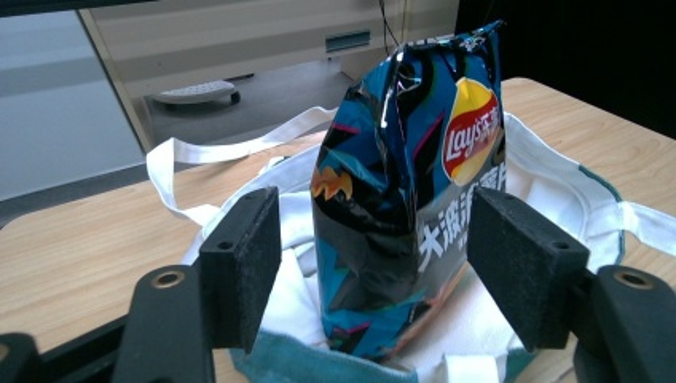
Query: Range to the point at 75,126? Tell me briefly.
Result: Roughly 1162 mm.
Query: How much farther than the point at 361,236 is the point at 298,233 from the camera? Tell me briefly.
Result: About 145 mm.
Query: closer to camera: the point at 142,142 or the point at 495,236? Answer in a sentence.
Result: The point at 495,236 is closest.
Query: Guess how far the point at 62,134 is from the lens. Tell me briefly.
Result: Maybe 1159 mm.
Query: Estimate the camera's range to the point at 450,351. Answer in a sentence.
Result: Its depth is about 246 mm.
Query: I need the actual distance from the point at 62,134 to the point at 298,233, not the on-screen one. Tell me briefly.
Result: ~1252 mm
